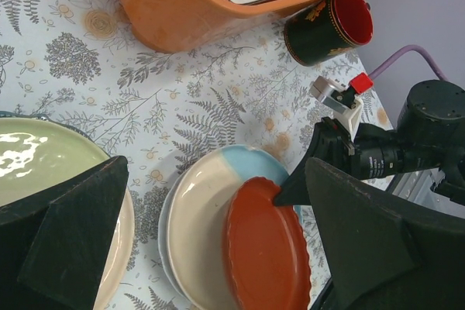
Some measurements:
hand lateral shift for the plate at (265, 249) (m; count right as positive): +0.058
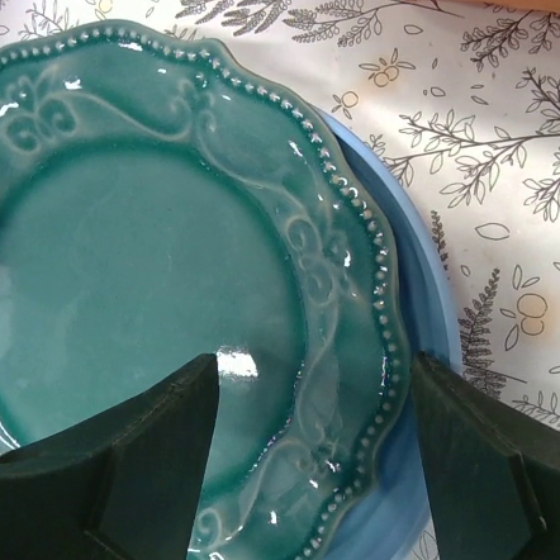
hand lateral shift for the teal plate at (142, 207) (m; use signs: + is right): -0.061
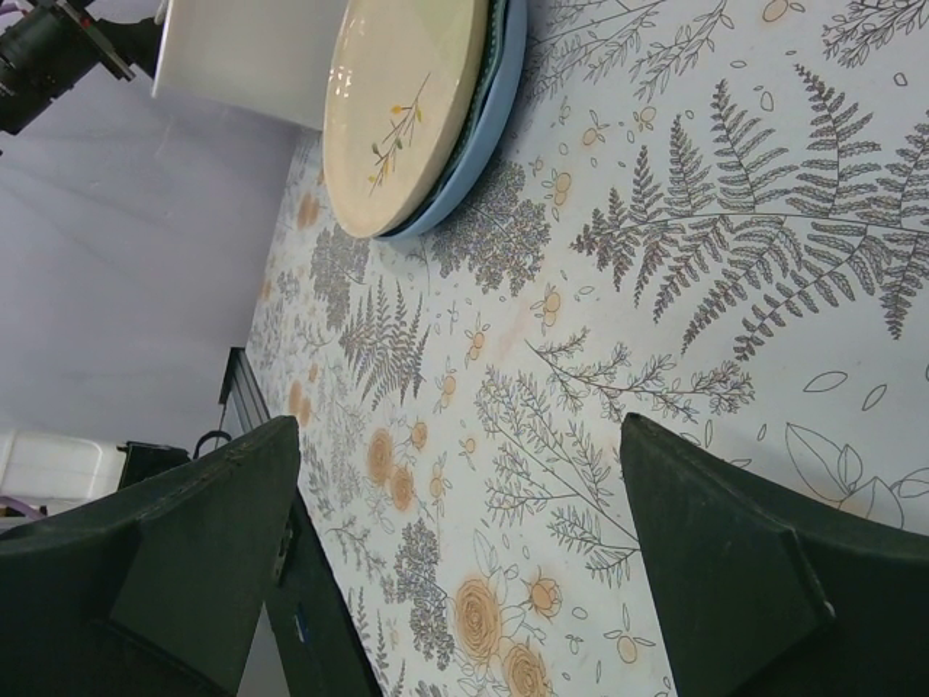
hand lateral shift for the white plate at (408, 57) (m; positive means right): -0.035
